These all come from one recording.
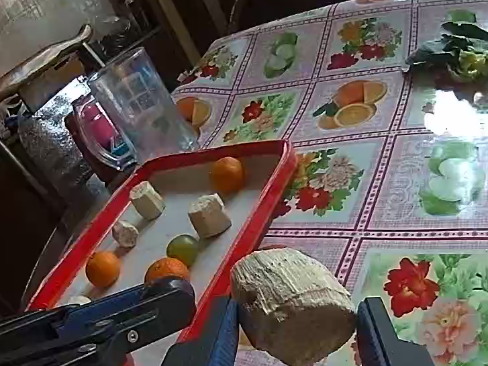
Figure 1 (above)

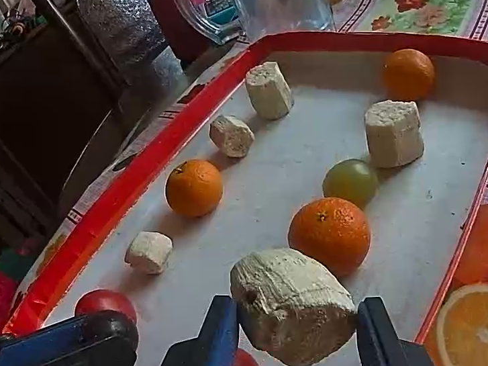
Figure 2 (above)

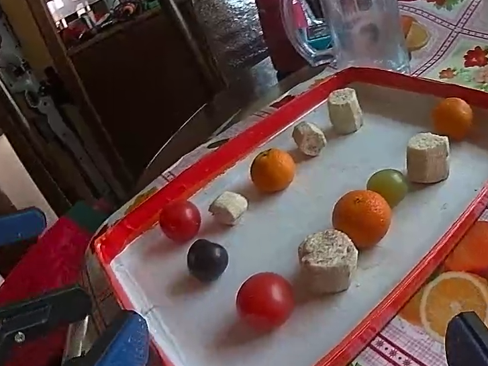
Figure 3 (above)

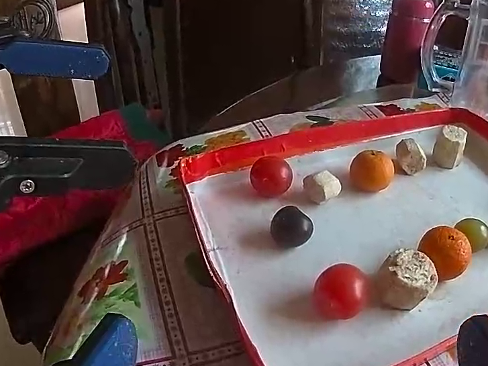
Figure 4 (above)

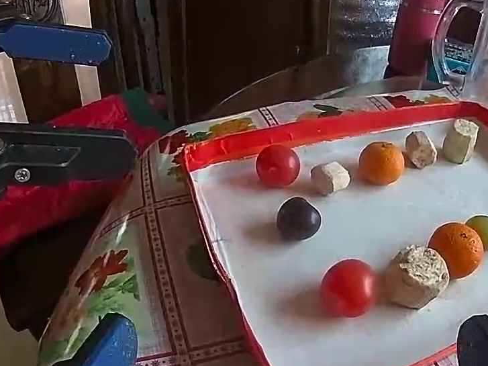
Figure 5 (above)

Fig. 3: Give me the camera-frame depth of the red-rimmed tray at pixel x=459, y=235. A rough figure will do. From the lens, the red-rimmed tray at pixel x=459, y=235 is about 22 cm away.
